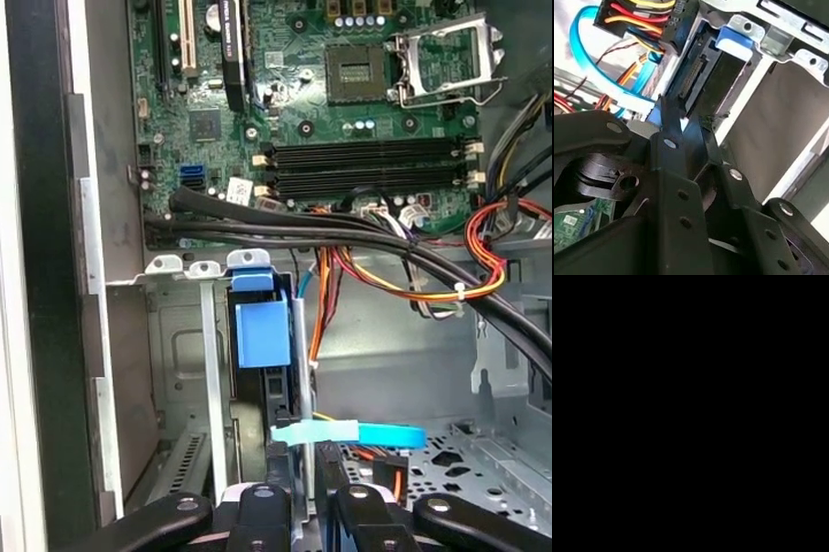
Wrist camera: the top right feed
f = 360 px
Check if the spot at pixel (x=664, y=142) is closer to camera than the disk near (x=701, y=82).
yes
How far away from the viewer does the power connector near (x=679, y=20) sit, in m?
approximately 0.140 m
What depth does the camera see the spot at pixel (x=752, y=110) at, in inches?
approximately 13.0 in
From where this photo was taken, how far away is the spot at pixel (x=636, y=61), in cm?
approximately 26.1 cm
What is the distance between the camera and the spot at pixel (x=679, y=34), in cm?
approximately 14.2 cm
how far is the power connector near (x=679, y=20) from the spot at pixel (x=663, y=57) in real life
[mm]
approximately 72 mm
